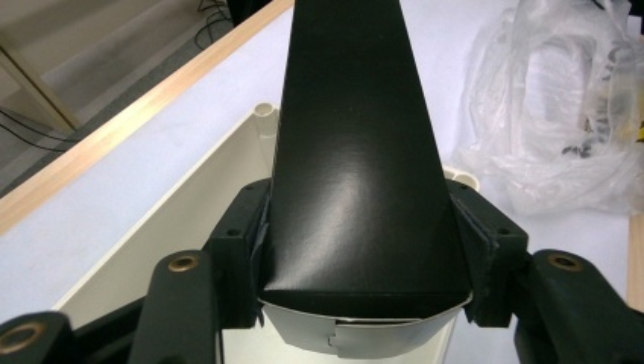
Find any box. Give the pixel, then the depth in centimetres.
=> 357,152, 9.9 centimetres
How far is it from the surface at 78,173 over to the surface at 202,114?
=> I'd say 15.0 centimetres.
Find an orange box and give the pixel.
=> I don't see an orange box.
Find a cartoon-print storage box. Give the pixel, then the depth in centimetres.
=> The camera can't see the cartoon-print storage box from here.
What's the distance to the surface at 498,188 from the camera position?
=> Looks like 32.1 centimetres.
